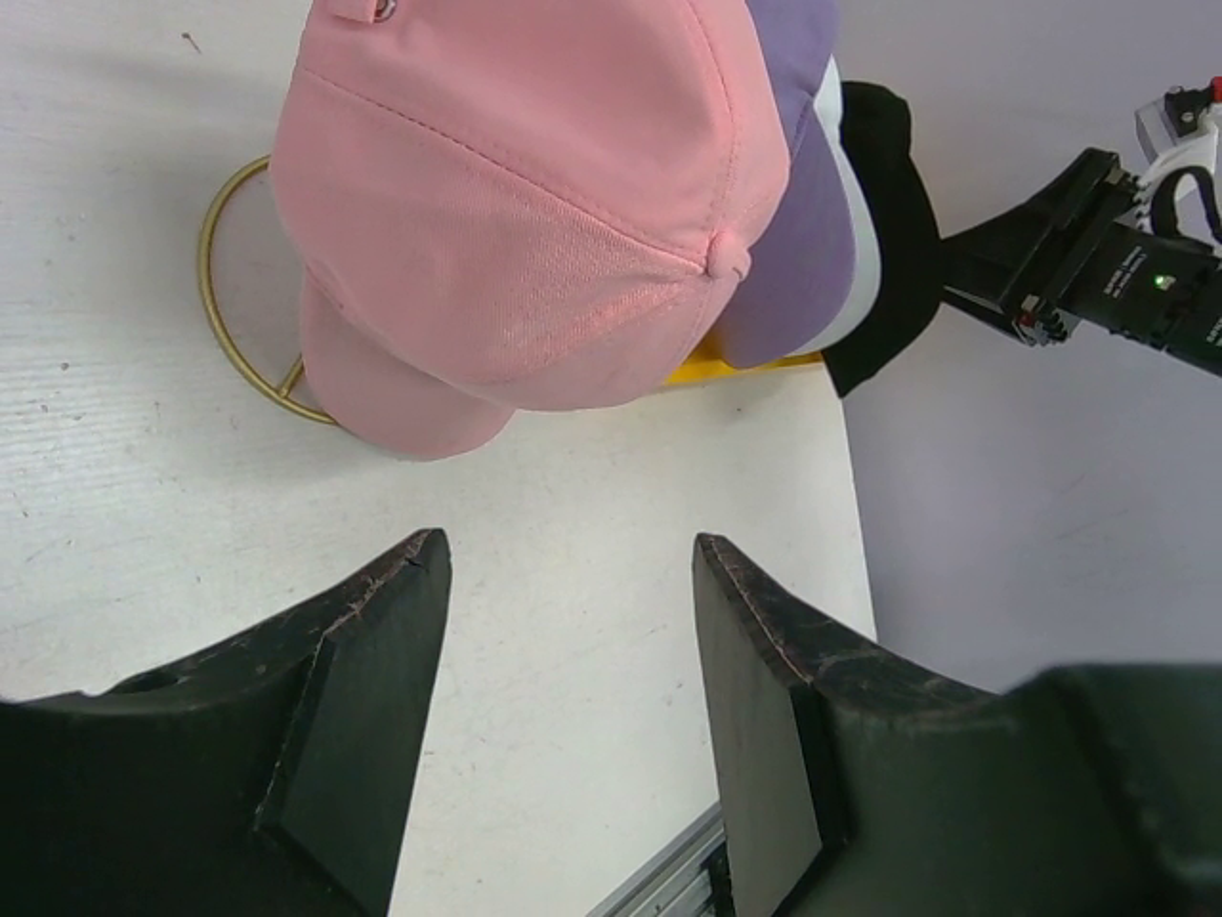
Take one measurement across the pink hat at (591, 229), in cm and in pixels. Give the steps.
Actual size ≈ 16.1 cm
Endpoints: (289, 229), (762, 229)
Apparent size = 762 - 289 = 473 px
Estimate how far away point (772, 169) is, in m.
0.243
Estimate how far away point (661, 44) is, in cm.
20.3
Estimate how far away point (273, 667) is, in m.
0.080
